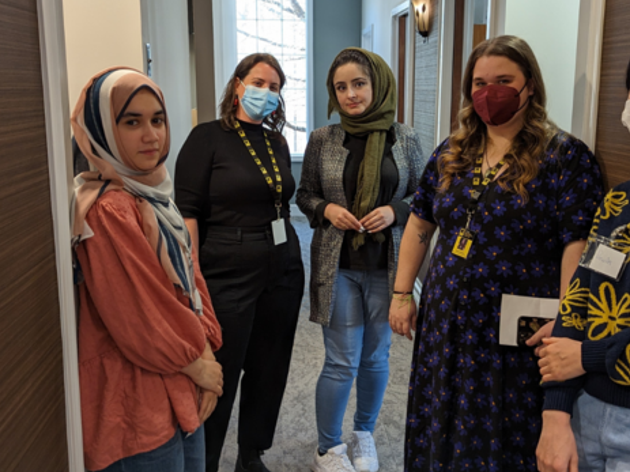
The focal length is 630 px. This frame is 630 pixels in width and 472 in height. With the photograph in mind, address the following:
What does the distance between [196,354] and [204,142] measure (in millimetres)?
886

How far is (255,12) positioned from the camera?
779cm

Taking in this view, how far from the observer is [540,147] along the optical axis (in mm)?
1502

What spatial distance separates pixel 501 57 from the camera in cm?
154

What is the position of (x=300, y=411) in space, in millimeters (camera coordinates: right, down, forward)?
(-66, 789, 2859)

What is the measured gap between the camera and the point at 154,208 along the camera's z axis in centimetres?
123

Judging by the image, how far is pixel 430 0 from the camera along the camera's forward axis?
394 centimetres

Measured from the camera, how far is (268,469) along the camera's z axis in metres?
2.33

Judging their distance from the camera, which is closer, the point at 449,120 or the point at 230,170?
the point at 230,170

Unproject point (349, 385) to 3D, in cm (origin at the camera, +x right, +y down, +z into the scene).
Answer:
(12, 53, 225)

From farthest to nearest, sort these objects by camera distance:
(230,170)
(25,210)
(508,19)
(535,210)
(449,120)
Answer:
1. (449,120)
2. (508,19)
3. (230,170)
4. (535,210)
5. (25,210)

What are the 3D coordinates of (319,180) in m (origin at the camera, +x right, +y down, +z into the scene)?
(0.02, -0.20, 2.22)

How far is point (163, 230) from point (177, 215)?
93mm

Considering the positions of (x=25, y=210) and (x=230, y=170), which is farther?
(x=230, y=170)

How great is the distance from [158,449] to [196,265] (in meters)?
0.45

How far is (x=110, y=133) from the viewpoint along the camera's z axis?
117cm

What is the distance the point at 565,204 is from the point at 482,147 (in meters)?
0.27

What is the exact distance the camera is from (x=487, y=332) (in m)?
1.57

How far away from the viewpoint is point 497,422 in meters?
1.57

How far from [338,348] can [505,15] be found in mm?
1583

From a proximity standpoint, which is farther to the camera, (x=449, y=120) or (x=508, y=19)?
(x=449, y=120)

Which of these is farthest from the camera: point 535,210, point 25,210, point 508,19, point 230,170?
point 508,19

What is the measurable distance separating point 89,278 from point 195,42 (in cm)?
349
